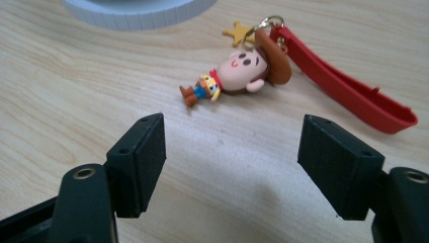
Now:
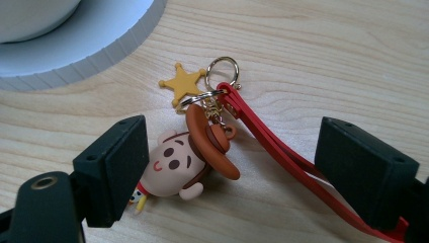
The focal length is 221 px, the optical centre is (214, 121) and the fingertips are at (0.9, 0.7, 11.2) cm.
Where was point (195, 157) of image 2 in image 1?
[261, 59]
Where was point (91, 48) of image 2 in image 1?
[177, 2]
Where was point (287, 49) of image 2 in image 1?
[317, 20]
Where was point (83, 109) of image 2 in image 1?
[166, 44]
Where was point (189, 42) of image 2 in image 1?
[243, 11]
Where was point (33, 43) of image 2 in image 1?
out of view
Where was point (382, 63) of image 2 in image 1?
[389, 33]
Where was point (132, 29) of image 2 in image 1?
out of view
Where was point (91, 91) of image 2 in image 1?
[172, 34]
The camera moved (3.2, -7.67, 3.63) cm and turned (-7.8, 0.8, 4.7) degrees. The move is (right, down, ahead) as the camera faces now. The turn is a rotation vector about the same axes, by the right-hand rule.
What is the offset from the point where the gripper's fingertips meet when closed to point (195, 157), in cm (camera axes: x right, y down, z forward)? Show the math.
In image 1: (261, 59)
Lens distortion: small
With the camera's turn undone = (261, 59) rotated by (7.8, -0.8, -4.7) degrees = (253, 22)
Disparity in y = 22 - 157 = -135 px
Pixels from centre = 22 - 121 = -99 px
Depth = (focal length · move down - pixels from centre · move ahead) / disparity = (221 · (-7.67) - (-99) · 3.63) / (-135) = (-1695.07 - (-359.37)) / (-135) = -1335.7 / (-135) = 9.9 cm
Right of the camera = (x - centre x) · depth / focal length = (195 - 214) · 9.9 / 221 = -0.9 cm
Down from the camera = (y - centre y) · depth / focal length = (157 - 121) · 9.9 / 221 = 1.6 cm
Offset = (right, down, depth) - fingertips = (-0.9, 1.6, 9.9) - (0.9, 0.7, 11.2) = (-1.8, 0.9, -1.3) cm
Is that point where the fingertips would close? yes
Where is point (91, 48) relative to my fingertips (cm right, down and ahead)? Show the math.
In image 1: (177, 2)
Lens distortion: small
With the camera's turn undone = (177, 2) rotated by (7.8, -0.8, -4.7) degrees = (159, -37)
Disparity in y = -37 - 48 = -85 px
Pixels from centre = -37 - 121 = -158 px
Depth = (focal length · move down - pixels from centre · move ahead) / disparity = (221 · (-7.67) - (-158) · 3.63) / (-85) = (-1695.07 - (-573.54)) / (-85) = -1121.53 / (-85) = 13.2 cm
Right of the camera = (x - centre x) · depth / focal length = (91 - 214) · 13.2 / 221 = -7.3 cm
Down from the camera = (y - centre y) · depth / focal length = (48 - 121) · 13.2 / 221 = -4.4 cm
Offset = (right, down, depth) - fingertips = (-7.3, -4.4, 13.2) - (0.9, 0.7, 11.2) = (-8.2, -5.1, 2.0) cm
Is that point where the fingertips would close? no
